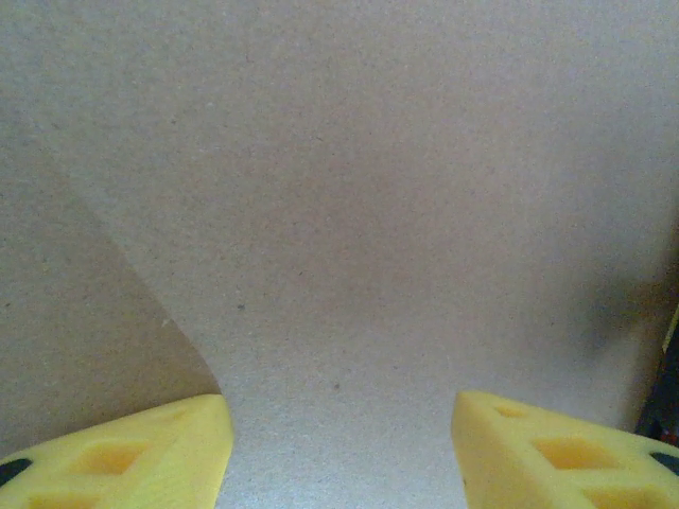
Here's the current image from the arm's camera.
From where the picture was taken, pixel (x=621, y=244) is about 7.0 inches away.
Straight-line distance, pixel (x=500, y=110) to pixel (x=305, y=489): 4.7 inches.
Pixel (x=615, y=39) has a depth from the camera of 5.6 inches.
Pixel (x=621, y=244) and pixel (x=632, y=57) sit about 2.9 inches from each other.
Along the camera's viewing axis, pixel (x=632, y=57) is 5.9 inches out.
